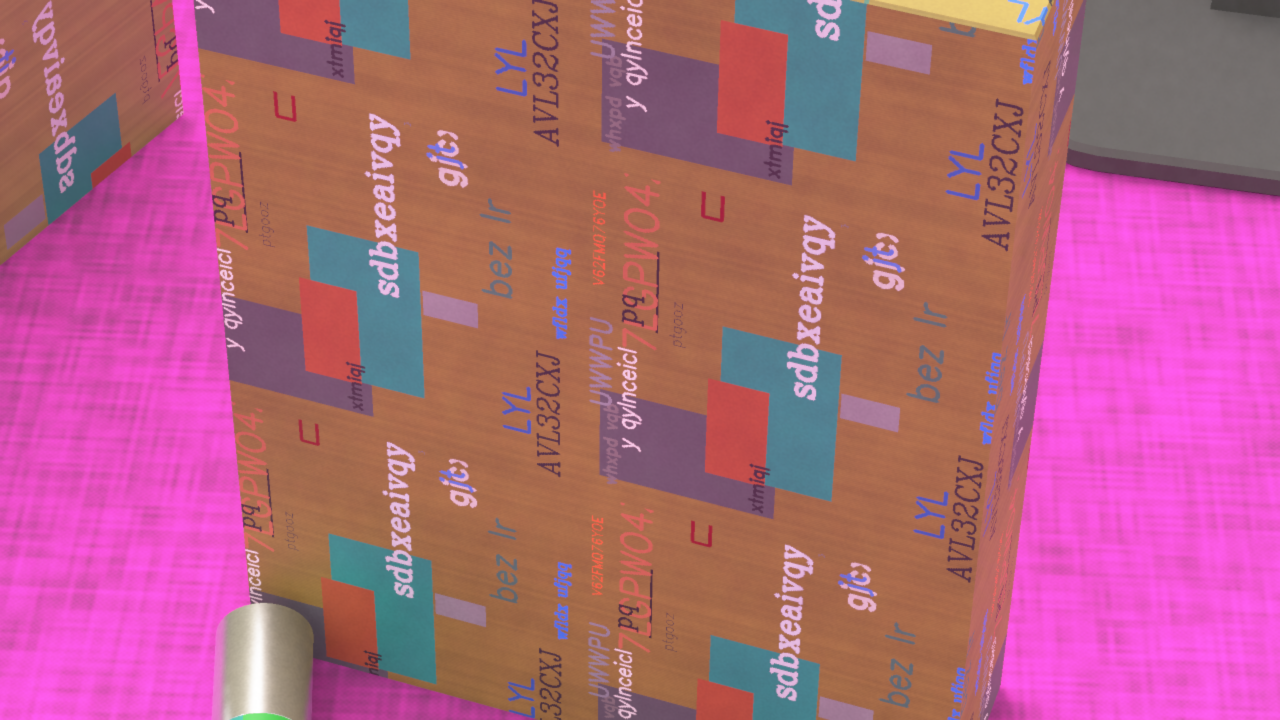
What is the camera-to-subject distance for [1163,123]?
3.545ft

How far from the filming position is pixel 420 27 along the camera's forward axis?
0.760 metres

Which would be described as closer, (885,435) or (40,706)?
(885,435)

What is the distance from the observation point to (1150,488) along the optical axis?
0.973 meters

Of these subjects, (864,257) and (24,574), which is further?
(24,574)

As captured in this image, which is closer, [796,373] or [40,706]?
[796,373]

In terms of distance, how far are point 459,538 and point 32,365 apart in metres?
0.197

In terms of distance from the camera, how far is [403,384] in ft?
2.747

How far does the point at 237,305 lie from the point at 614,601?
12.2cm

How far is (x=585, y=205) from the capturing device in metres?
0.778

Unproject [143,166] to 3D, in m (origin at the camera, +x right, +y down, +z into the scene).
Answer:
(-0.157, -0.061, 1.074)

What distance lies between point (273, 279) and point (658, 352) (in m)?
0.100

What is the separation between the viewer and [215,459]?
3.205 feet

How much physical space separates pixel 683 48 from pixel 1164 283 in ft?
1.113

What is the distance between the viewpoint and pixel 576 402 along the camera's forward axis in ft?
2.693

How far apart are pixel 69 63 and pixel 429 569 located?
23.8 centimetres

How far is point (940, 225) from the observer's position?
29.37 inches

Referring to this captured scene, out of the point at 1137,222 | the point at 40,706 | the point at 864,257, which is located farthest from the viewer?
the point at 1137,222

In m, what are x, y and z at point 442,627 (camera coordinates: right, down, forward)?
(-0.052, 0.070, 0.893)

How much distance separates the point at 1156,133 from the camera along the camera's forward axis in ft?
3.533

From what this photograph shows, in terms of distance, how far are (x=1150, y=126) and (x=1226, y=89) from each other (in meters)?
0.033

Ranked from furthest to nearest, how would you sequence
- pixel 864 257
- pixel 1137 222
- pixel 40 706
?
pixel 1137 222 → pixel 40 706 → pixel 864 257

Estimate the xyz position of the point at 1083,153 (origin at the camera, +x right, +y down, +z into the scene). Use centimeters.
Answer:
(14.0, -6.5, 107.3)
